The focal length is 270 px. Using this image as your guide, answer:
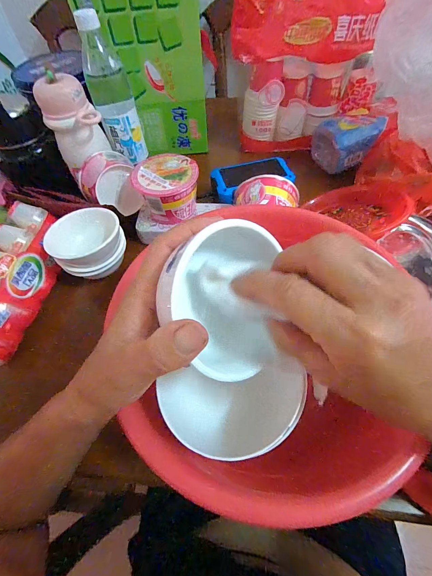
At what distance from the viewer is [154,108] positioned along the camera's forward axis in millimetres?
513

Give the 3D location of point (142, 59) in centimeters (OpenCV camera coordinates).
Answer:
(-12.4, -38.4, 44.8)

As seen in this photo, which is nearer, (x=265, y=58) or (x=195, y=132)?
(x=265, y=58)

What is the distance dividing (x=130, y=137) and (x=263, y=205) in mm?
286

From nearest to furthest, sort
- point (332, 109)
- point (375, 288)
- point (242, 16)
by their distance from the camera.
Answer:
point (375, 288), point (242, 16), point (332, 109)

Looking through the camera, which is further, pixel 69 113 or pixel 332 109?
pixel 332 109

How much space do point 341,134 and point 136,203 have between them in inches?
14.86

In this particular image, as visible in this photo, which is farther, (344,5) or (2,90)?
(2,90)

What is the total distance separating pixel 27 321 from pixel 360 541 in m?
0.522

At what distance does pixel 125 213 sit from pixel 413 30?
0.474m

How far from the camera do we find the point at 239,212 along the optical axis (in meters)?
0.363

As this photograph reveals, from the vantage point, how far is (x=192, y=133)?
0.562 metres

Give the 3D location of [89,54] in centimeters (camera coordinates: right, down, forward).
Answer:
(-18.7, -34.5, 39.3)

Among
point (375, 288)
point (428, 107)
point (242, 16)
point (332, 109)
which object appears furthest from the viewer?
point (332, 109)

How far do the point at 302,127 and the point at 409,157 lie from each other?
24.2 centimetres

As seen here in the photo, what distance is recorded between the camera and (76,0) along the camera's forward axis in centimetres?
38.2

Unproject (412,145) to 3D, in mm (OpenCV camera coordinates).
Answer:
(294, -214, 402)

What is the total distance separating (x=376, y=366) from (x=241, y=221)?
104mm

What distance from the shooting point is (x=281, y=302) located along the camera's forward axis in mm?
143

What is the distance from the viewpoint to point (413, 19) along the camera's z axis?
35.0 cm

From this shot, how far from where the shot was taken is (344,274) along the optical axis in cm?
13.7

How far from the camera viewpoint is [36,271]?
0.370 metres

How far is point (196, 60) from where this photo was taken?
467mm
